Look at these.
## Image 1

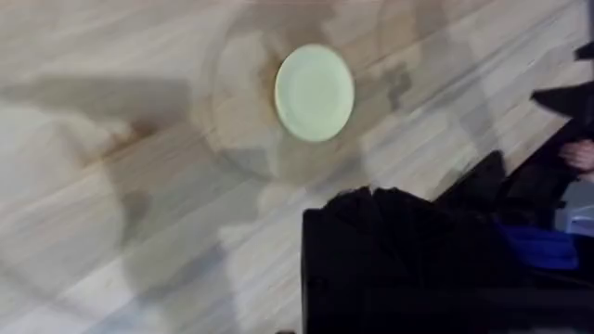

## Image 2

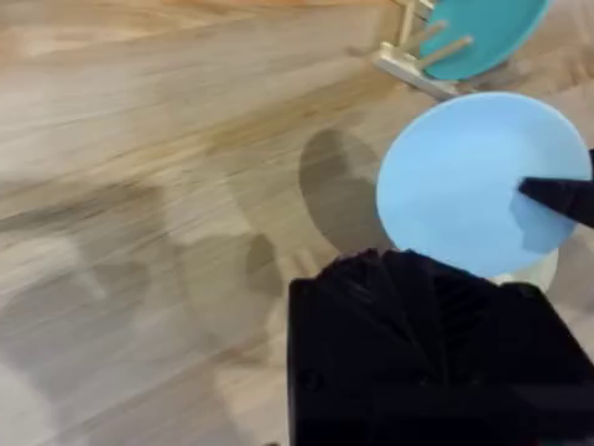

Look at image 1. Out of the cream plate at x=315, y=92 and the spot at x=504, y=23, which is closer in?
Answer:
the cream plate at x=315, y=92
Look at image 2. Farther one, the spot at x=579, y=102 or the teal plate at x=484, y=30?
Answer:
the spot at x=579, y=102
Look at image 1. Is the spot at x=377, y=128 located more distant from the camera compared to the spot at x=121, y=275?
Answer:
yes
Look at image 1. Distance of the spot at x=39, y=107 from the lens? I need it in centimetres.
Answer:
30 cm
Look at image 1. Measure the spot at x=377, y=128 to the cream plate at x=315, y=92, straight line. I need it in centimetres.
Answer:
12 cm
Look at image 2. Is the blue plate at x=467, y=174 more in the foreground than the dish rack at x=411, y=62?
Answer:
yes
